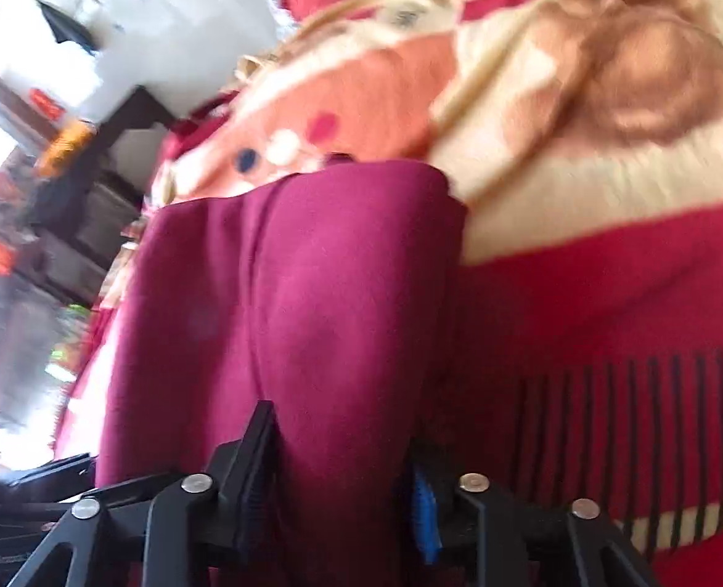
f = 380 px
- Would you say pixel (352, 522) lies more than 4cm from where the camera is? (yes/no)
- Yes
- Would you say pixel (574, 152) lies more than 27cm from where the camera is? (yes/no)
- No
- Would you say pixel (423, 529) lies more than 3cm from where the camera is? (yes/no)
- Yes
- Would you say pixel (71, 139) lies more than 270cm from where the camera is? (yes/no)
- No
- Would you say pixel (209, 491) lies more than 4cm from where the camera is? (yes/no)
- Yes
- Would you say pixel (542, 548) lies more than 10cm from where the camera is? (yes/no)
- No
